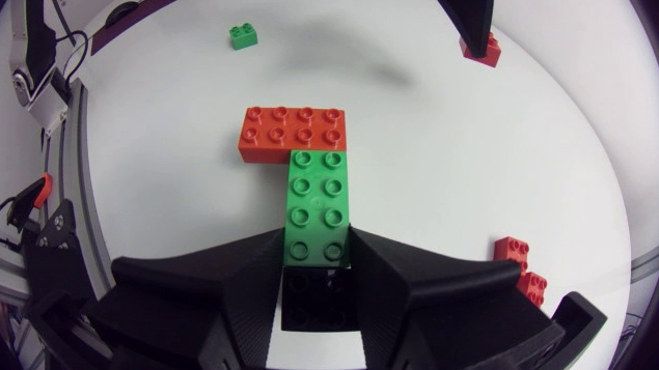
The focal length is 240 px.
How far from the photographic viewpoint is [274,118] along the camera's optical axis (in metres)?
0.14

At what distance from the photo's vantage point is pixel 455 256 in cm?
16.8

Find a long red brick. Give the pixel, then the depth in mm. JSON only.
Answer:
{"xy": [293, 129], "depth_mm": 140}

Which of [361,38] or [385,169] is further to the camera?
[361,38]

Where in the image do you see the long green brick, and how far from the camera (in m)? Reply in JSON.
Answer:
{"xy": [316, 200], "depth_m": 0.123}

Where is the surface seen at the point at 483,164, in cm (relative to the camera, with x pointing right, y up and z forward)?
(16.1, 1.9, 20.9)

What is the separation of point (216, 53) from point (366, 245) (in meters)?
0.30

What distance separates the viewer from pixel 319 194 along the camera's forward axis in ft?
0.41

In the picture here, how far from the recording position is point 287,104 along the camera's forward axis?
0.22m

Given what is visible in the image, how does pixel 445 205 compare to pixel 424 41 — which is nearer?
pixel 445 205

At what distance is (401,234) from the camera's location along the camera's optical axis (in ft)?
0.57

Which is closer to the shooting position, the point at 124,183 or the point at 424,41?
the point at 124,183

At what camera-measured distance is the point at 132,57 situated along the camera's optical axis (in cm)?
25.1

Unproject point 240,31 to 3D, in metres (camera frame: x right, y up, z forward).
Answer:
(-0.112, 0.193, 0.237)

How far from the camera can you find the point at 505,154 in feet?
0.72

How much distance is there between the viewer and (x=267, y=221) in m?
0.17

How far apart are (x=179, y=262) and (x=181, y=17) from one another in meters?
0.50

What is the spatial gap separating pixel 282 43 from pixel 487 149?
0.28 m

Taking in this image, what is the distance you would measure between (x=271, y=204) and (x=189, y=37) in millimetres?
313
